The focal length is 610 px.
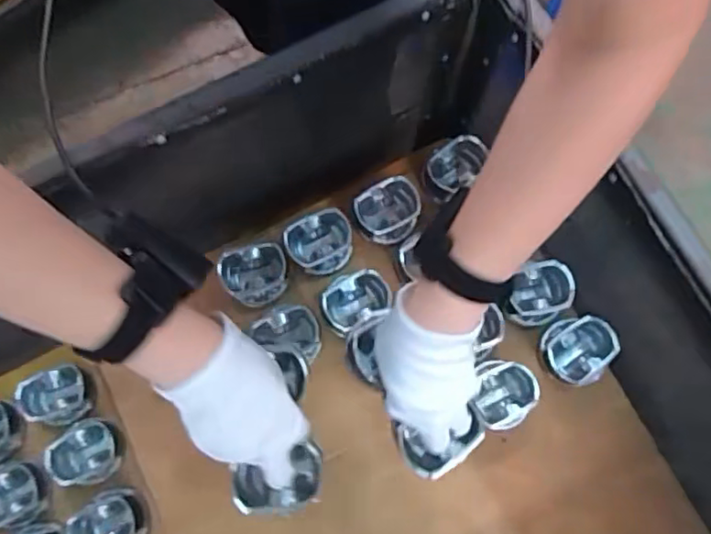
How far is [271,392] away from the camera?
1.446 feet

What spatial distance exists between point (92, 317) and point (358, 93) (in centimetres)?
59.4

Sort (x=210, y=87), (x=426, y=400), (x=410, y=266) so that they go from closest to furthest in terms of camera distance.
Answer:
1. (x=426, y=400)
2. (x=210, y=87)
3. (x=410, y=266)

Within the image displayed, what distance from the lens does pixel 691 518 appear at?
64.0cm

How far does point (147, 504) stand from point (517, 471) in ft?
1.405

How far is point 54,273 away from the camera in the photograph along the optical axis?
13.51 inches

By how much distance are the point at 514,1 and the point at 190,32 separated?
89.2cm

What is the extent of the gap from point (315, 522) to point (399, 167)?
42.8 centimetres

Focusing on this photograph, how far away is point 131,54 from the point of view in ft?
4.158

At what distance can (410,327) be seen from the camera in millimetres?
445

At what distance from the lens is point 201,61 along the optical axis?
4.117 ft

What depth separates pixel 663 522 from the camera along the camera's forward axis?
0.638m

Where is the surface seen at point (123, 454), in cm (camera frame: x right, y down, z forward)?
(-27.5, 22.2, 71.7)

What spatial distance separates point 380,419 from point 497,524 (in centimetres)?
16.8

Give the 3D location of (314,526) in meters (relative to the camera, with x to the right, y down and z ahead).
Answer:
(-0.045, 0.287, 0.672)

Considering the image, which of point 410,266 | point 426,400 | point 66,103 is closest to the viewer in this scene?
point 426,400

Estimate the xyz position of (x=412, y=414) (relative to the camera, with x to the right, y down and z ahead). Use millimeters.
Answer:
(46, 118, 484)

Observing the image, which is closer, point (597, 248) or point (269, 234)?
point (597, 248)

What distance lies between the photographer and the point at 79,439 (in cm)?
70.0

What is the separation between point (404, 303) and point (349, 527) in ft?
1.142

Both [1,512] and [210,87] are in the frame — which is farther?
[1,512]

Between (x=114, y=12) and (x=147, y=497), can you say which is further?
(x=114, y=12)

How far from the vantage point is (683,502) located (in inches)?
25.37
